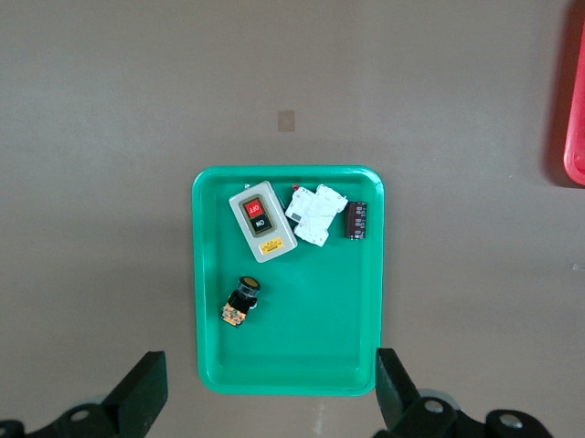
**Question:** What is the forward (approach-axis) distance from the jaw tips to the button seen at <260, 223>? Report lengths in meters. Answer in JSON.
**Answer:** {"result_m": 0.301}

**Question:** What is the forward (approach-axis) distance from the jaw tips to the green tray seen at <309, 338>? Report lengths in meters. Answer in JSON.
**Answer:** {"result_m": 0.355}

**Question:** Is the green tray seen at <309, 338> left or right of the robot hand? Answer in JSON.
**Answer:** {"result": "right"}

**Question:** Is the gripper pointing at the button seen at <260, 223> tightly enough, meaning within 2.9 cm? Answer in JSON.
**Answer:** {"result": false}

